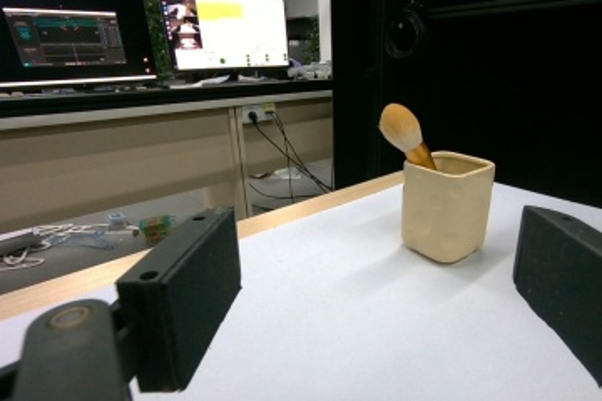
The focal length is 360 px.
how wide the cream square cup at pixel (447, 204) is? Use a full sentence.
The physical width of the cream square cup at pixel (447, 204) comes out to 3.9 inches.
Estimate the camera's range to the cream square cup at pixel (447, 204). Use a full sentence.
The estimated depth of the cream square cup at pixel (447, 204) from the camera is 15.1 inches.
